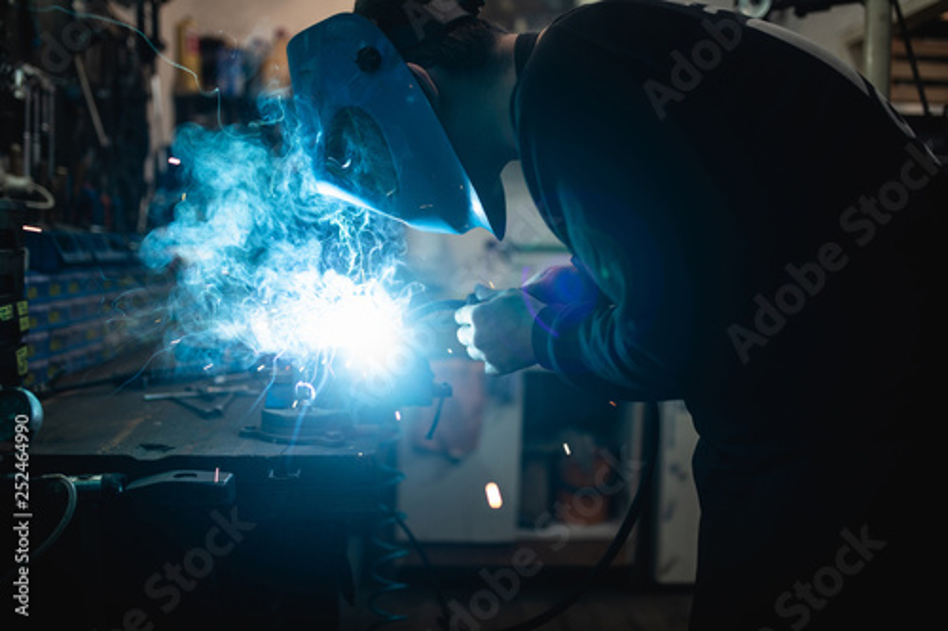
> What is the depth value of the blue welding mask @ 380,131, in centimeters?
92.8 cm
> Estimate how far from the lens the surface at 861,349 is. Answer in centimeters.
73.9 cm
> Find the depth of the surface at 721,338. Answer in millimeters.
751 mm
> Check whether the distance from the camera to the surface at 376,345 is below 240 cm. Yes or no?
yes
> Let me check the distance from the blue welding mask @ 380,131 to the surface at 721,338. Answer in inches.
17.4 in
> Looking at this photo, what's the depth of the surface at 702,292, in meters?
0.750 m
